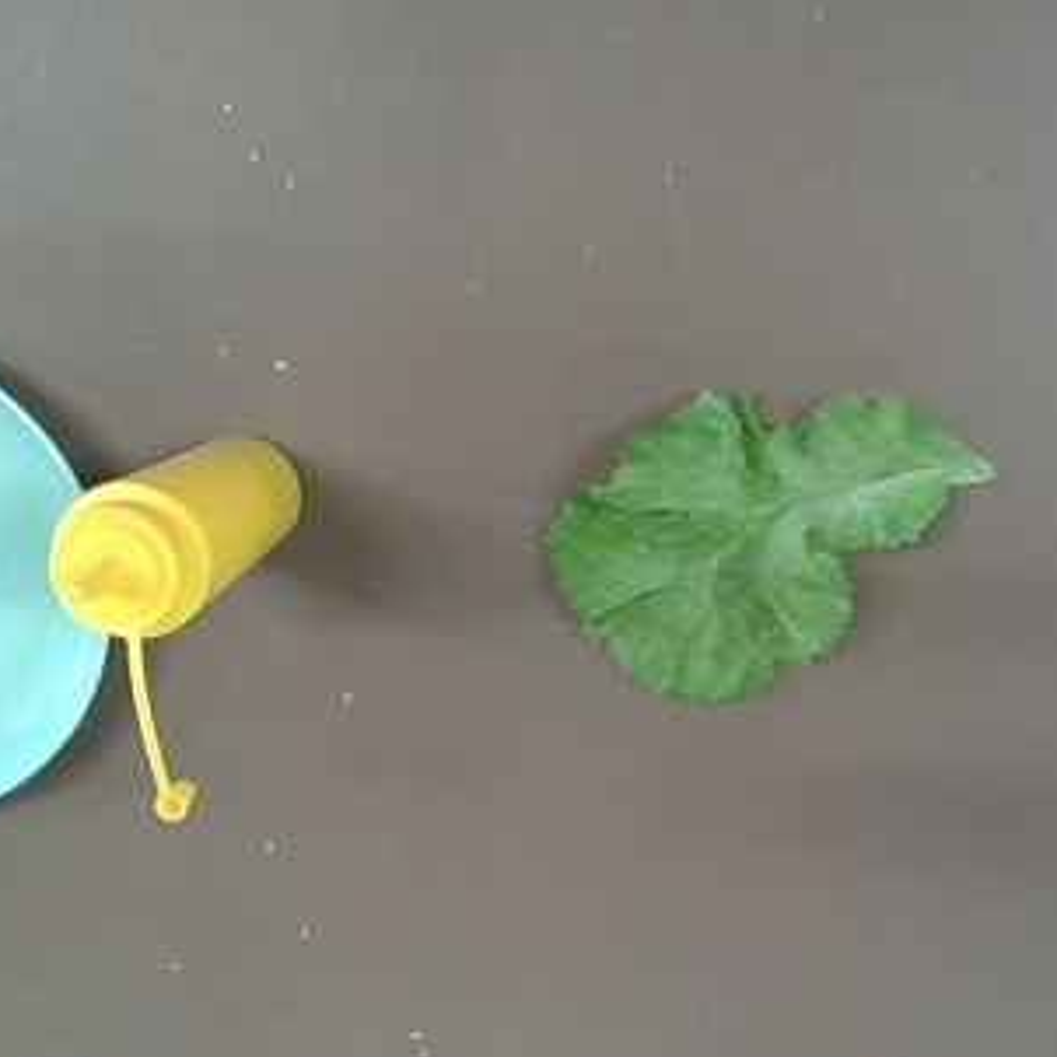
Which is horizontally closer to the image's right edge, the lettuce leaf at 698,565 or the yellow squeeze bottle at 145,547?
the lettuce leaf
Answer true or false: the lettuce leaf at 698,565 is to the right of the yellow squeeze bottle at 145,547.
true
